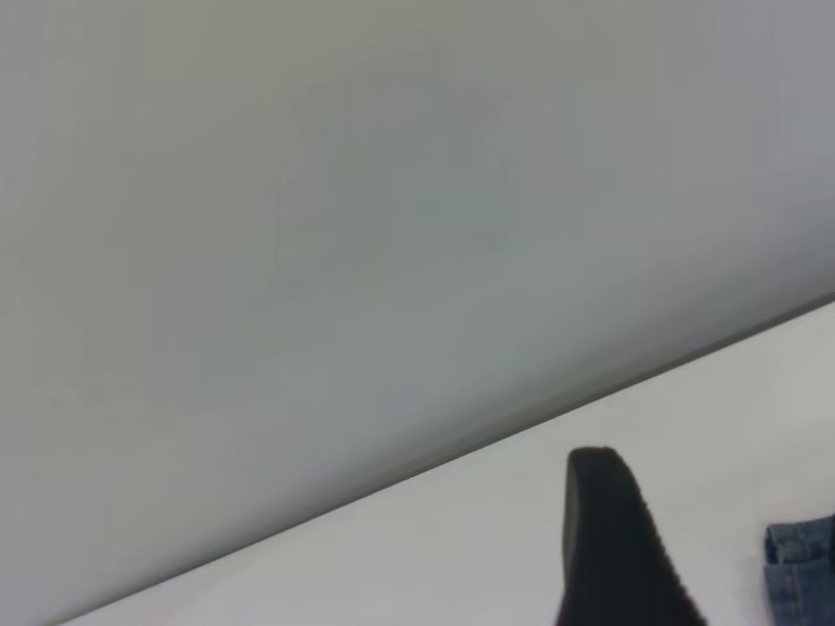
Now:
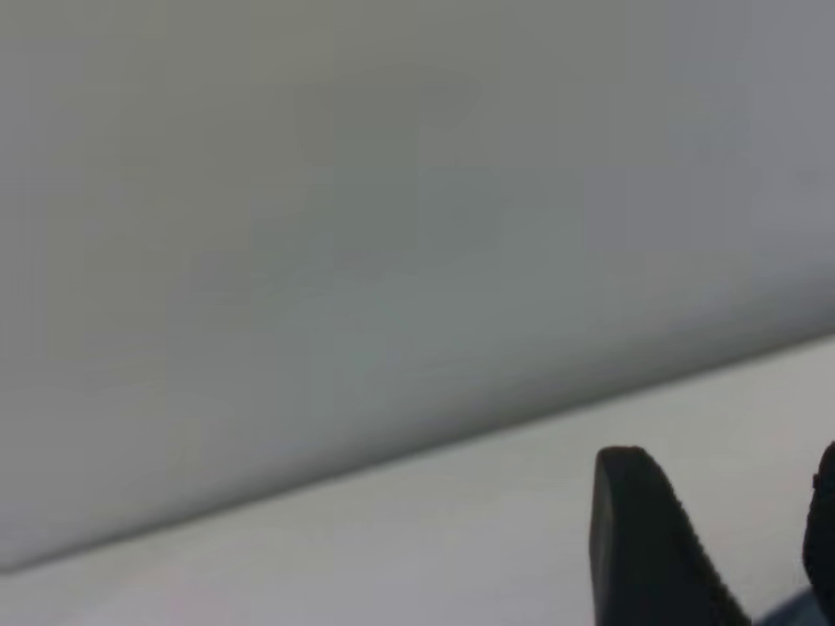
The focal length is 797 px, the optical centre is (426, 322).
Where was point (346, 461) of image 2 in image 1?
[375, 471]
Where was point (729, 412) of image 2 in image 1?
[797, 362]
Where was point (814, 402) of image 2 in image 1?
out of view
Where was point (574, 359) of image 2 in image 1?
[610, 325]
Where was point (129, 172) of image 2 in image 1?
[60, 198]
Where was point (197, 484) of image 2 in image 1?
[220, 519]
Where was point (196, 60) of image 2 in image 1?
[103, 56]
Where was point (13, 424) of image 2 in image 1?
[6, 487]
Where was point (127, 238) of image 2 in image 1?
[76, 271]
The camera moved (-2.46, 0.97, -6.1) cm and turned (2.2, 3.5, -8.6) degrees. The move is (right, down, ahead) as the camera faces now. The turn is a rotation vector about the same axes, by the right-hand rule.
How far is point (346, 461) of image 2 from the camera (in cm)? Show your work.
In image 1: (375, 471)
Lens distortion: small
Without the rotation = (375, 471) rotated by (-2.2, -3.5, 8.6) degrees = (301, 491)
Shift in x = 301 − 346 = -45 px
Pixels from centre = 301 − 426 = -125 px
Depth = (focal length × move right − pixels from centre × move ahead) / shift = (797 × (-2.46) − (-125) × (-6.1)) / (-45) = (-1960.62 − 762.5) / (-45) = -2723.12 / (-45) = 60.5 cm
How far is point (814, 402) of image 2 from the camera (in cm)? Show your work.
In image 1: out of view, so can't triangulate
Depth ≈ 52.0 cm
